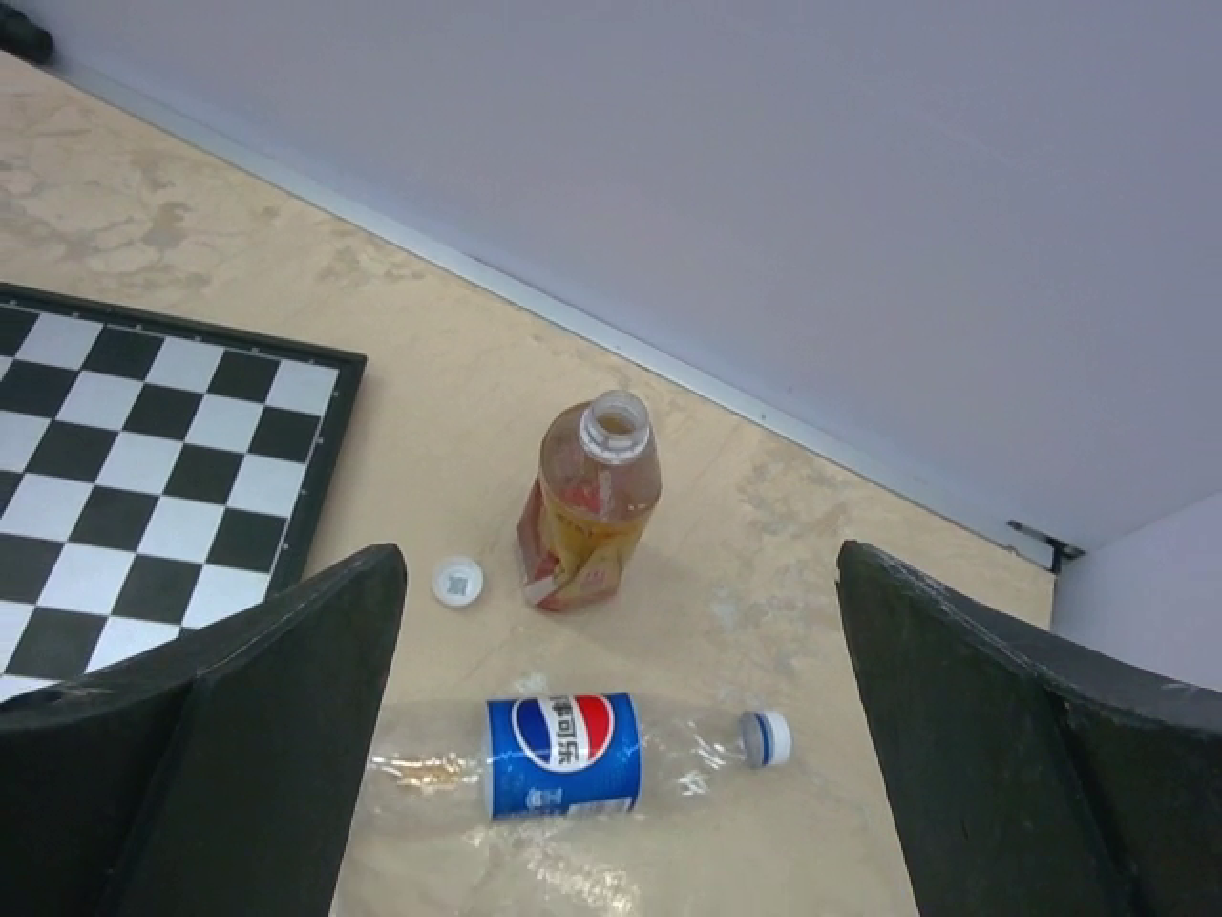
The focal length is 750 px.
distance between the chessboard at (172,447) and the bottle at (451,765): 24.6 centimeters
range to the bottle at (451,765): 41.3 centimeters
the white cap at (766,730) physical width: 2.8 centimeters
